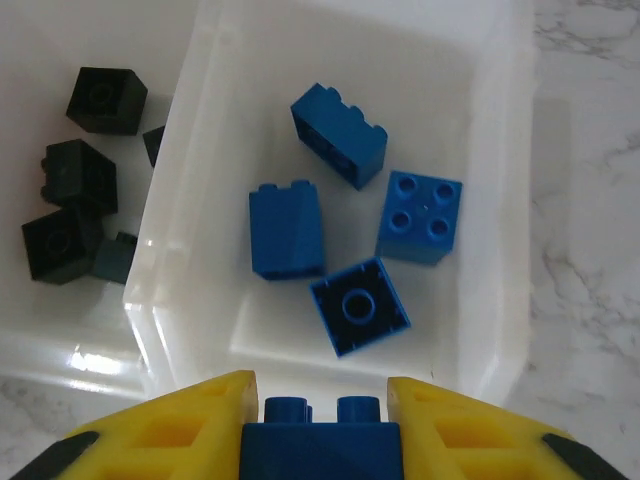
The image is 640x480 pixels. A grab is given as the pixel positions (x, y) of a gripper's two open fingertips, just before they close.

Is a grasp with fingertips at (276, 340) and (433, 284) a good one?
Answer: No

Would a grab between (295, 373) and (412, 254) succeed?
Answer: No

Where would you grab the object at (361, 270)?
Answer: [[322, 246], [395, 382]]

